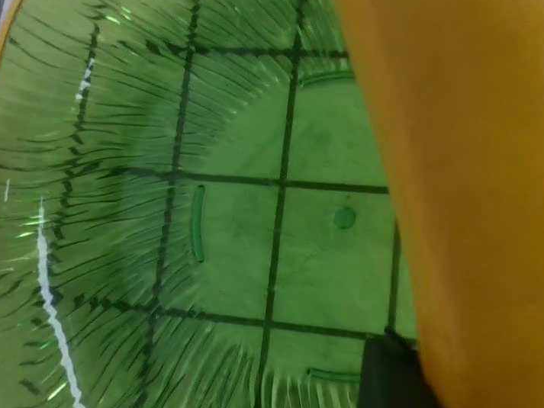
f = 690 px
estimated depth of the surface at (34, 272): 0.25 m
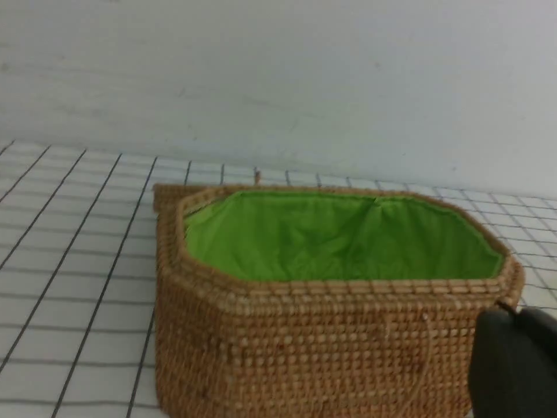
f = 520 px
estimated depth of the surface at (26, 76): 0.73 m
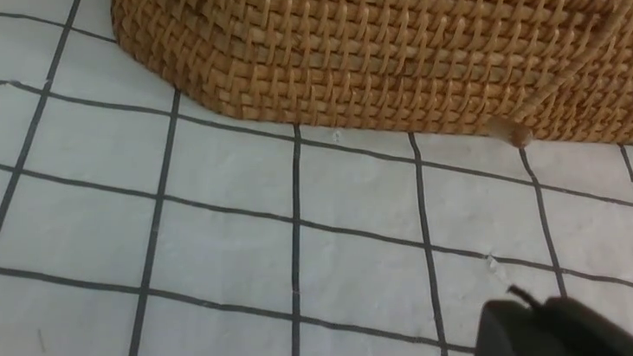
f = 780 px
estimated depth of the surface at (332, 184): 0.29 m
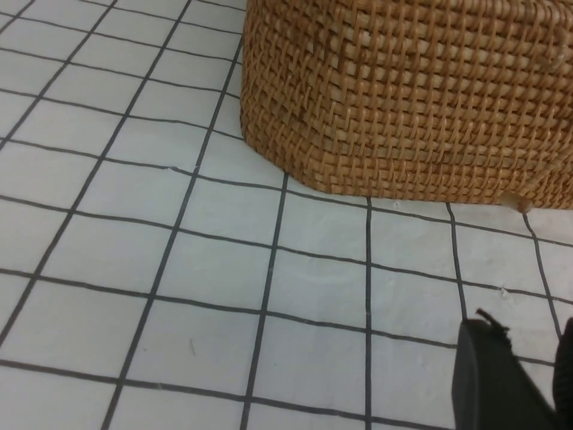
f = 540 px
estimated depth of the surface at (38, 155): 0.28 m
